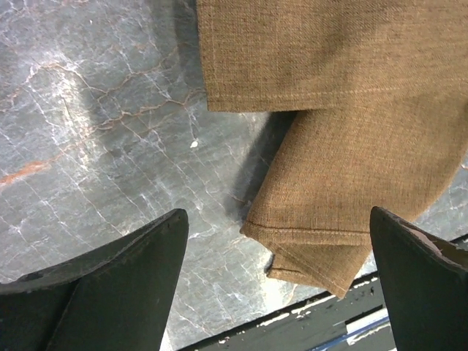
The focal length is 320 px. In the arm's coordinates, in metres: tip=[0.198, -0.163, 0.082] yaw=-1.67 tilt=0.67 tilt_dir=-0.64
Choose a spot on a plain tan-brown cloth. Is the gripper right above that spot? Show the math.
Plain tan-brown cloth: at (382, 65)
Going straight down, the gripper lands at: (235, 171)
Error right in the image ≈ 0.079 m
Error up in the image ≈ 0.068 m
Image right, in the arm's axes = (cos(yaw), sin(yaw)) = (cos(-1.67), sin(-1.67)) = (-0.099, -0.995)
Image up, in the arm's axes = (-sin(yaw), cos(yaw)) = (0.995, -0.099)
Move = error right × image right + error up × image up = 0.079 × (-0.099, -0.995) + 0.068 × (0.995, -0.099) = (0.060, -0.085) m
Goal = tip + move = (0.198, -0.163) + (0.060, -0.085) = (0.258, -0.248) m
Distance to move = √(0.060² + (-0.085)²) = 0.104 m
Lined up (within 0.02 m)? 0.104 ≥ 0.02, so no
